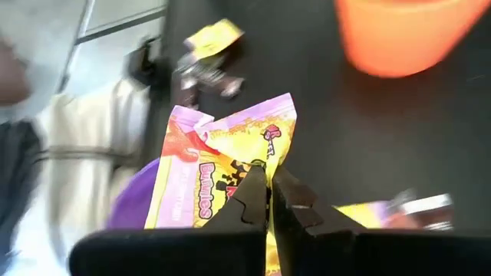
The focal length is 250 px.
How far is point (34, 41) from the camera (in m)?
2.408
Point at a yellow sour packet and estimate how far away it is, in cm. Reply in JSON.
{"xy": [219, 34], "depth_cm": 38.7}
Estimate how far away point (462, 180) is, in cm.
22.7
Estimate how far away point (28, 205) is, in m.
0.495
